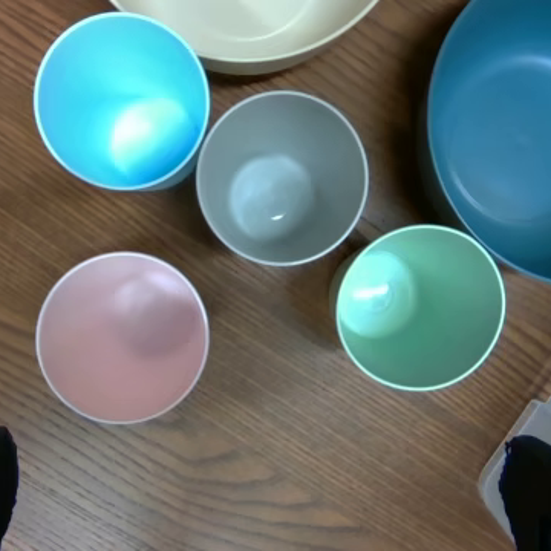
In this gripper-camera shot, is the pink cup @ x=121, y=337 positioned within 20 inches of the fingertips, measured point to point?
Yes.

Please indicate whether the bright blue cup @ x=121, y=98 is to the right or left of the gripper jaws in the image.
Left.

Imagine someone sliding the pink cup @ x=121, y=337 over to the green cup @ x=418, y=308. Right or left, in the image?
Right.

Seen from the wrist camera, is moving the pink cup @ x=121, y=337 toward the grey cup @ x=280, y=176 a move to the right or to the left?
Right.

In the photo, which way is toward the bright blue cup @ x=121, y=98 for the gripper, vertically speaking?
Up.

